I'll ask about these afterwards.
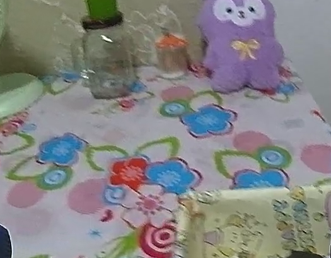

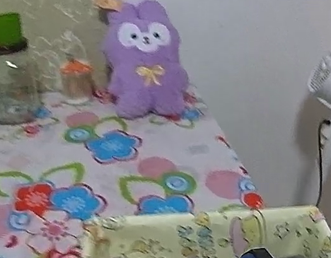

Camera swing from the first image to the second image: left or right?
right

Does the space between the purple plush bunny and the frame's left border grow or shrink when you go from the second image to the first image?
grow

